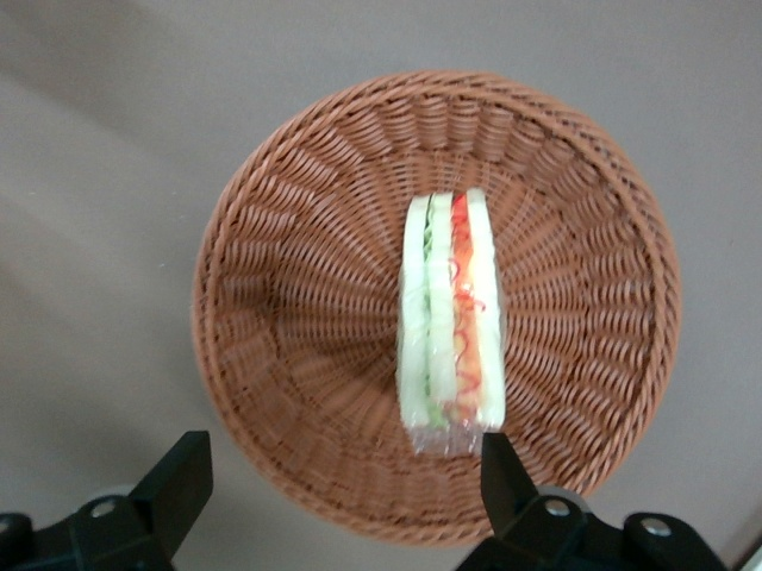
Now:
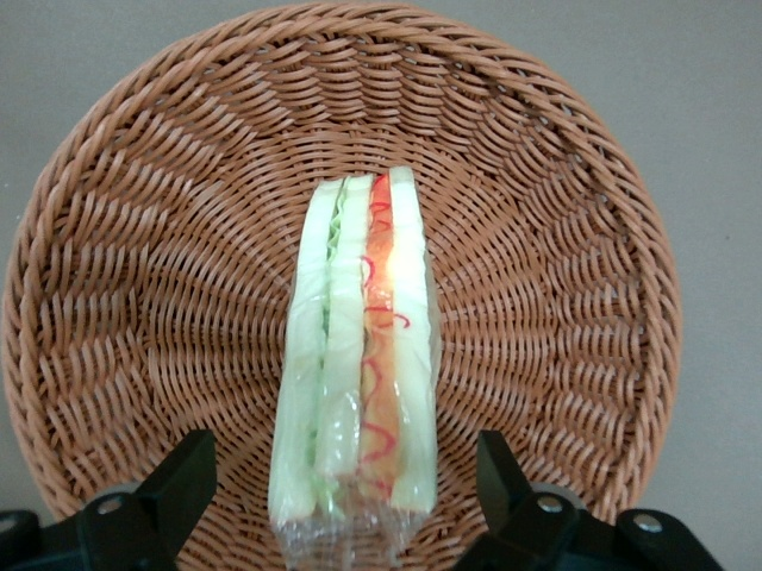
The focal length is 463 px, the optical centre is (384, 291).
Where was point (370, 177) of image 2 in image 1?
[451, 195]
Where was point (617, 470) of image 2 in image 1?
[625, 417]
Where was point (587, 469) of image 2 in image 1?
[604, 415]
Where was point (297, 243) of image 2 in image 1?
[393, 243]
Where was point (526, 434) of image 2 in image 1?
[559, 390]
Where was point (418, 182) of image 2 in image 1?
[486, 199]
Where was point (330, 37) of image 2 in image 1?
[429, 96]
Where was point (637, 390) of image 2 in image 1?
[645, 359]
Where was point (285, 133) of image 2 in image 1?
[384, 158]
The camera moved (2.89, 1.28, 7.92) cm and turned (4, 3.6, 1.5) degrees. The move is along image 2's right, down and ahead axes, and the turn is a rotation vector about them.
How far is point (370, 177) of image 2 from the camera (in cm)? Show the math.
Match in image 1: (451, 195)
Lens distortion: small
Corrected for the turn = (451, 195) rotated by (-4, -3.6, -1.5) degrees = (419, 228)
Shift in y = 228 - 177 = 51 px
Pixels from centre = 228 - 291 = -63 px
Depth = (focal length × move down - pixels from centre × move ahead) / shift = (463 × 1.28 - (-63) × 7.92) / 51 = (592.64 - (-498.96)) / 51 = 1091.6 / 51 = 21.4 cm
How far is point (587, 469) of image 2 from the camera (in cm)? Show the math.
Match in image 1: (604, 415)
Lens distortion: small
Corrected for the turn = (604, 415) rotated by (-4, -3.6, -1.5) degrees = (577, 441)
Shift in y = 441 - 469 = -28 px
Pixels from centre = 441 - 291 = 150 px
Depth = (focal length × move down - pixels from centre × move ahead) / shift = (463 × 1.28 - 150 × 7.92) / (-28) = (592.64 - 1188) / (-28) = -595.36 / (-28) = 21.3 cm
